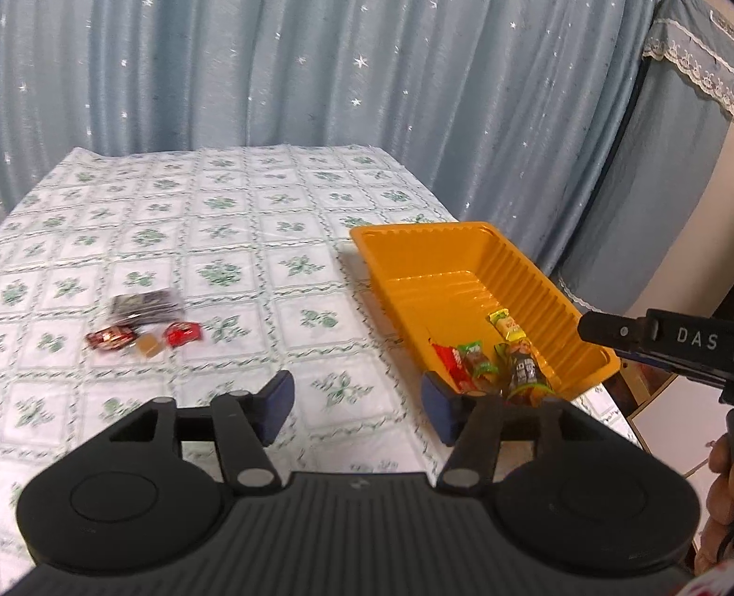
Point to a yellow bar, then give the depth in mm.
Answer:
[506, 324], 395 mm

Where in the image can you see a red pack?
(445, 359)

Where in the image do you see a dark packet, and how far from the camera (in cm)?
[144,305], 29.9 cm

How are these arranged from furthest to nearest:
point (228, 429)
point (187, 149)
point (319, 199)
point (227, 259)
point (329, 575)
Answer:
point (187, 149) → point (319, 199) → point (227, 259) → point (228, 429) → point (329, 575)

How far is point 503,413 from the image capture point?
0.291 feet

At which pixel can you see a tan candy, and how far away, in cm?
(147, 345), 28.5 cm

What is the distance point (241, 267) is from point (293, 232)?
10.1cm

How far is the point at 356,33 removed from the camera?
0.629 metres

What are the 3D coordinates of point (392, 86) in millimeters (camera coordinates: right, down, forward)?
(65, -513, 745)

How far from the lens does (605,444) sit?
6.2 cm

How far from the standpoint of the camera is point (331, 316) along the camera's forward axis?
37.4 cm

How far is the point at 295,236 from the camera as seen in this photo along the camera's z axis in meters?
0.464

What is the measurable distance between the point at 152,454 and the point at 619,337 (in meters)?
0.212

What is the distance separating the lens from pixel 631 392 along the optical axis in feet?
3.731

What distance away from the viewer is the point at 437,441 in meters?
0.283

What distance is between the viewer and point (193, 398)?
268 mm

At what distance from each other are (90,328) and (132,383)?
96 millimetres

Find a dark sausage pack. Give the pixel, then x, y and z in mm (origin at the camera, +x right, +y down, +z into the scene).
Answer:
(525, 368), at (150, 67, 305)

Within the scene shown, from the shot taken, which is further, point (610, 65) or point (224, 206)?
point (610, 65)

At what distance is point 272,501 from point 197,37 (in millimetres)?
819

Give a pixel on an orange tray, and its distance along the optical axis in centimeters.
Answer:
(466,240), 45.7 centimeters

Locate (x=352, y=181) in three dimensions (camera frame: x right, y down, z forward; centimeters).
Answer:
(-2.6, -21.7, 63.1)

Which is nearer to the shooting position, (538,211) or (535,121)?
(535,121)
